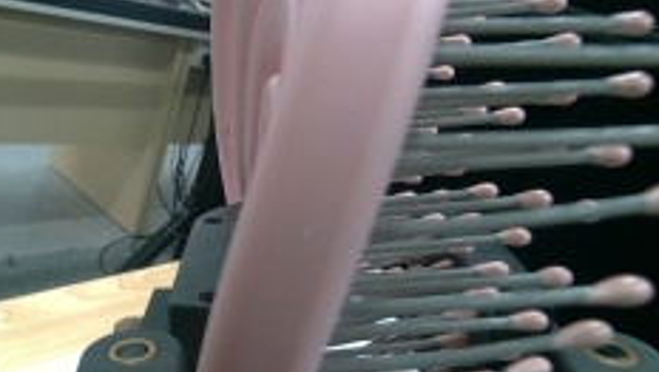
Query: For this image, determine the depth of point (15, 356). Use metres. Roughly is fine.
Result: ~0.42 m.
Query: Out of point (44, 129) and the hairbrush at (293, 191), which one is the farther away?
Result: Point (44, 129).
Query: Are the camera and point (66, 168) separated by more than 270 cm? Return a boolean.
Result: False
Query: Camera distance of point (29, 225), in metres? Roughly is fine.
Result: ~1.79 m.
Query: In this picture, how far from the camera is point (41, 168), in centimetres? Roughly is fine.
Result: ~216 cm.
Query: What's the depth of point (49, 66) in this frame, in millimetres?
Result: ~1552 mm.
